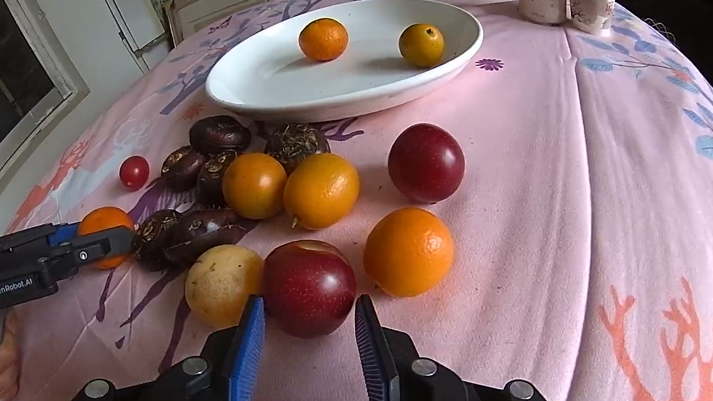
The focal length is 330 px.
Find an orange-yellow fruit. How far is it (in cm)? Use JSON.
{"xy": [409, 253], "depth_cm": 11.9}
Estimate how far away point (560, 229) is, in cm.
12.6
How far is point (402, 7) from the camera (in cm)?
31.1
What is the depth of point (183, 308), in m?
0.170
